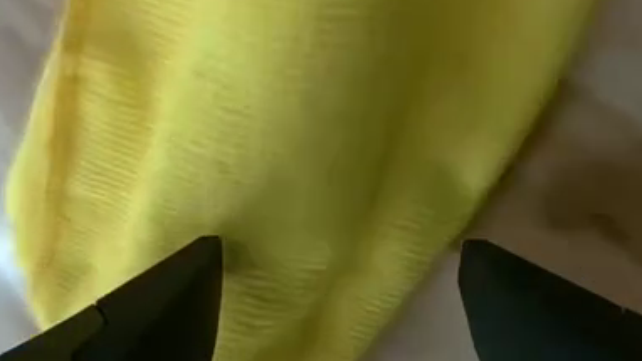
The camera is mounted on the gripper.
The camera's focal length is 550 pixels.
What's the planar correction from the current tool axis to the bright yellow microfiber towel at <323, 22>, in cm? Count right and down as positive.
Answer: -0.6, -4.7
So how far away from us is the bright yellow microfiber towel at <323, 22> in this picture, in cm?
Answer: 9.8
